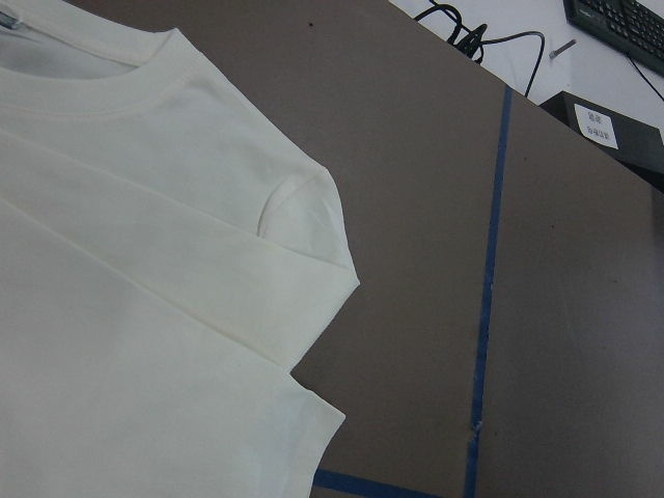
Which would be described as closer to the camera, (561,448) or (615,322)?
(561,448)

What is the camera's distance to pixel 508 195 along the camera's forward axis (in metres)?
0.454

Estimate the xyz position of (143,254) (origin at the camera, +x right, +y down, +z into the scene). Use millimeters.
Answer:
(-109, 2, 279)

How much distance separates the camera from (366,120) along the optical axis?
392 millimetres

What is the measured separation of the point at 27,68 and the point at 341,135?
0.208 metres

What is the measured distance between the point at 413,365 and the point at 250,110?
21.7 cm

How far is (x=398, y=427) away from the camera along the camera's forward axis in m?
0.330

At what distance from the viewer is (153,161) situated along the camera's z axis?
0.975ft

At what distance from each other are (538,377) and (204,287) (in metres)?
0.290

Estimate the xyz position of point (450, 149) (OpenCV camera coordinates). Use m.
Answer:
(0.106, -0.091, 0.432)

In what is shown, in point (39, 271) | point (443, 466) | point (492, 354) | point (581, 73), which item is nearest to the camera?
point (39, 271)

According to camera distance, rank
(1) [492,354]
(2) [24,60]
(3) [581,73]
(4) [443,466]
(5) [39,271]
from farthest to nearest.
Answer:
1. (3) [581,73]
2. (1) [492,354]
3. (4) [443,466]
4. (2) [24,60]
5. (5) [39,271]

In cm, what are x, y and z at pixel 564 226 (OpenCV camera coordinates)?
(23.3, -2.5, 48.4)

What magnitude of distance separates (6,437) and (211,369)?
0.101 m

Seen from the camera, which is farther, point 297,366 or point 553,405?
point 553,405

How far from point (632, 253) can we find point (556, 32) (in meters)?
0.440

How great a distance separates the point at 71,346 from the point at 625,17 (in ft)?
3.483

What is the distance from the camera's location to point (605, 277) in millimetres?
494

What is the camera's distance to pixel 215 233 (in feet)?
0.997

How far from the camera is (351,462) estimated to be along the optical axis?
0.306m

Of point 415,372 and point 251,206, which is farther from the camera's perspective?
point 415,372

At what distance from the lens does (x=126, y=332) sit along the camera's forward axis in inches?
10.36

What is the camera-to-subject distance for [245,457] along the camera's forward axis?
0.274 metres
